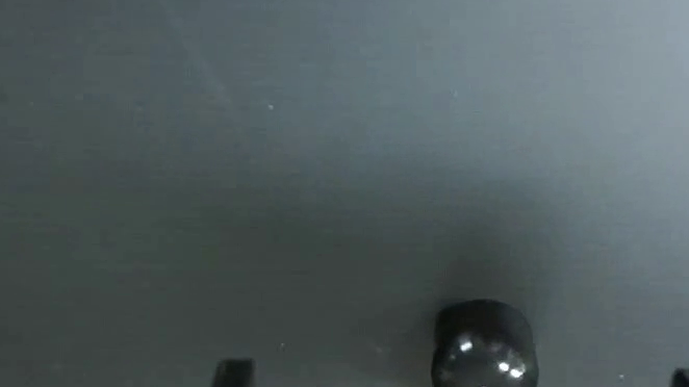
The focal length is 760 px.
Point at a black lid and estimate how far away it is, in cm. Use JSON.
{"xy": [485, 362], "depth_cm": 35.8}
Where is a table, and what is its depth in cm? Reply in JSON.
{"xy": [15, 165], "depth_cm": 42.5}
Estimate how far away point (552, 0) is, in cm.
34.3
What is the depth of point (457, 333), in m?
0.370
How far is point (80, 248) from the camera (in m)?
0.436
